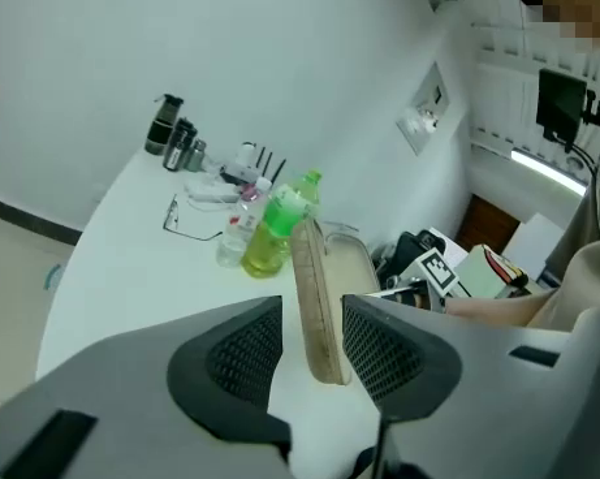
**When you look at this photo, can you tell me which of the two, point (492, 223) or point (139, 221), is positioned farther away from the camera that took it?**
Point (492, 223)

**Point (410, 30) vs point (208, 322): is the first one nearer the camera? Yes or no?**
No

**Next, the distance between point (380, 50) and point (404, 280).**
1.428 meters

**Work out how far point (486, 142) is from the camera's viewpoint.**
2.044 meters

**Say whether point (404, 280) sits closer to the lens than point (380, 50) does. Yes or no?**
Yes

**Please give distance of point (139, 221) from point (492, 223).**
6.057 meters

